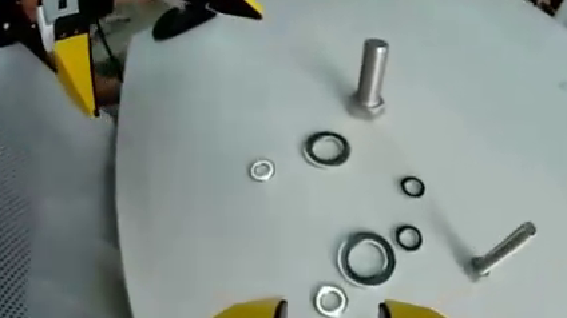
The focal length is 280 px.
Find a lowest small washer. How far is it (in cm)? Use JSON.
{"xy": [329, 299], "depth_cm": 14.7}
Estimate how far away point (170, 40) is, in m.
0.34
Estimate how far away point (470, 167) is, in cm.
20.3
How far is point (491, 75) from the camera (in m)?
0.29
